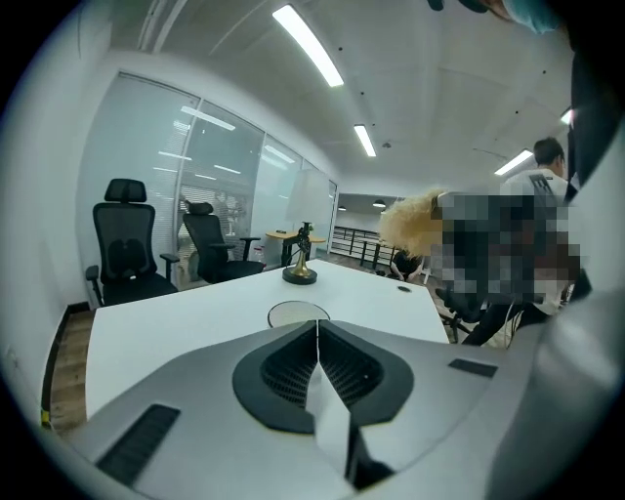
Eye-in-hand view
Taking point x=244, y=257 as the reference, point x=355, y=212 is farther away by 3.56 m.
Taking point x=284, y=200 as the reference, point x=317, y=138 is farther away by 0.49 m.
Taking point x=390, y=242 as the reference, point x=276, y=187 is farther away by 2.33 m.
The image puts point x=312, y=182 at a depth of 0.43 m.
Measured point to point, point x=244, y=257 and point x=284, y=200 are 1.49 m apart.
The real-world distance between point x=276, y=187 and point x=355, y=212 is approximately 3.51 m.
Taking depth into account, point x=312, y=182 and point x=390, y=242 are 0.36 m apart.
